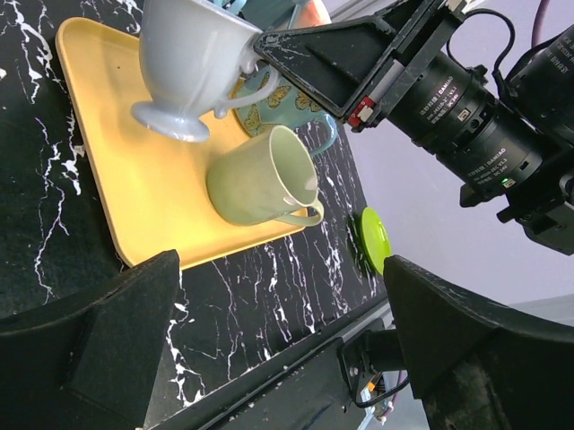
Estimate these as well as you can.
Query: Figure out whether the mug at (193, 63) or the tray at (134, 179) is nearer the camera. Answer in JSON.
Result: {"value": "mug"}
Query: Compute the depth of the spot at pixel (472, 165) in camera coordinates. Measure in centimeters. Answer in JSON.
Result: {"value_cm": 24.2}
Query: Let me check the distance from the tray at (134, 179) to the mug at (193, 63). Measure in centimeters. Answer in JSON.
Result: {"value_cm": 11.2}
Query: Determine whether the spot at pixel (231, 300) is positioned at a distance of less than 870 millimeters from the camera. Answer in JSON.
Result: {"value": true}
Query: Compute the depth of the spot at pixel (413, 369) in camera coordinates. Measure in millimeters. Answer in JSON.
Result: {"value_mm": 117}
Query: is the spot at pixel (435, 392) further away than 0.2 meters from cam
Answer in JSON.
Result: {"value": false}
